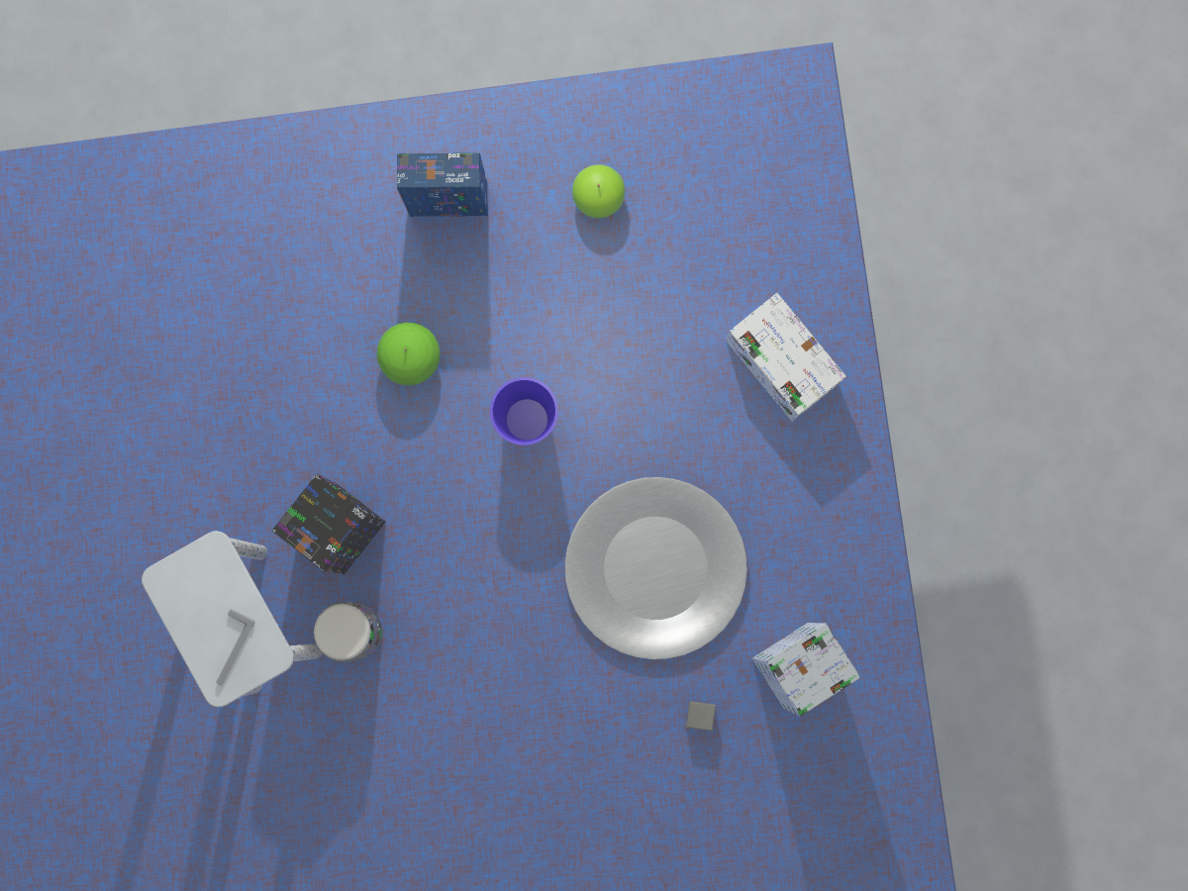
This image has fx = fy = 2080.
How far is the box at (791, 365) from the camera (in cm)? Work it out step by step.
Physical size ≈ 12.3 cm
Edge pixels: (750, 315), (819, 399)
Apparent size = √((819 − 750)² + (399 − 315)²) = 109 px
Depth = focal length × physical size / apparent size = 2080 × 12.3 / 109 = 234.7 cm
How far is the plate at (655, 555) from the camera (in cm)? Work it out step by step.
Physical size ≈ 20.9 cm
Edge pixels: (655, 477), (655, 658)
Apparent size = 658 − 477 = 181 px
Depth = focal length × physical size / apparent size = 2080 × 20.9 / 181 = 240.2 cm
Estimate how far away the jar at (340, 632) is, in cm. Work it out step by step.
Physical size ≈ 7.7 cm
Edge pixels: (314, 632), (381, 632)
Apparent size = 381 − 314 = 67 px
Depth = focal length × physical size / apparent size = 2080 × 7.7 / 67 = 239.0 cm
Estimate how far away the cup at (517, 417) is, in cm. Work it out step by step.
Physical size ≈ 8.1 cm
Edge pixels: (500, 435), (548, 387)
Apparent size = √((548 − 500)² + (435 − 387)²) = 68 px
Depth = focal length × physical size / apparent size = 2080 × 8.1 / 68 = 247.8 cm
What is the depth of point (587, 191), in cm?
239.2
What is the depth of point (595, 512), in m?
2.402
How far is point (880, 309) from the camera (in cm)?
335.4
